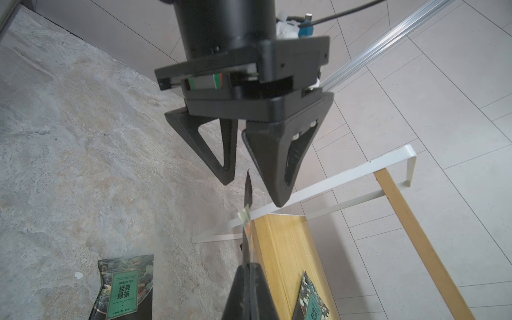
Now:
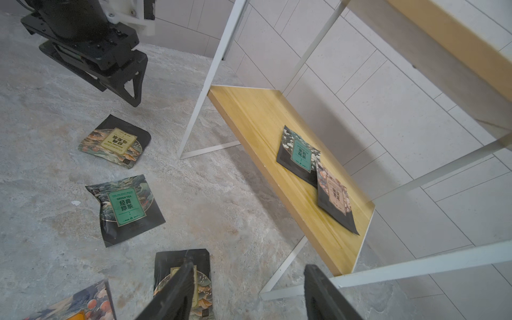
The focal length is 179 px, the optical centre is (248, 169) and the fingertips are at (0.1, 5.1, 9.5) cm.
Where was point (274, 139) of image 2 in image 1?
[292, 290]
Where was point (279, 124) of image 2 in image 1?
[300, 265]
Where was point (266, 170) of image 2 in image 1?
out of view
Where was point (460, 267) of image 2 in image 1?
out of view
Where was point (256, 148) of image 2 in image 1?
[277, 304]
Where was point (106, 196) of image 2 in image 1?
[110, 278]
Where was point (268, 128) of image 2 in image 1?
[290, 274]
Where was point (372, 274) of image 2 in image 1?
out of view
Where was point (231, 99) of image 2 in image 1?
[268, 232]
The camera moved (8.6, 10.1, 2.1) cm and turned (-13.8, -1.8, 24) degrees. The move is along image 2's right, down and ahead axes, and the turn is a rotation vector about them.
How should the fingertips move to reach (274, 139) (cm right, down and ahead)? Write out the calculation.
In image 1: (292, 290)
Lens distortion: small, but non-square pixels can throw off triangulation
Estimated depth ≈ 27.4 cm
Right of the camera ≈ 3.9 cm
Down from the camera ≈ -4.2 cm
Offset = (right, down, depth) - fingertips = (3.9, -4.2, 27.4) - (0.1, 5.1, 9.5) = (3.8, -9.3, 17.9) cm
Is that point where the fingertips would close? no
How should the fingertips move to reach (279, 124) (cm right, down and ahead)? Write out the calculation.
In image 1: (300, 265)
Lens distortion: small, but non-square pixels can throw off triangulation
Estimated depth ≈ 31.5 cm
Right of the camera ≈ 5.5 cm
Down from the camera ≈ -7.4 cm
Offset = (right, down, depth) - fingertips = (5.5, -7.4, 31.5) - (0.1, 5.1, 9.5) = (5.4, -12.5, 22.0) cm
Is that point where the fingertips would close? no
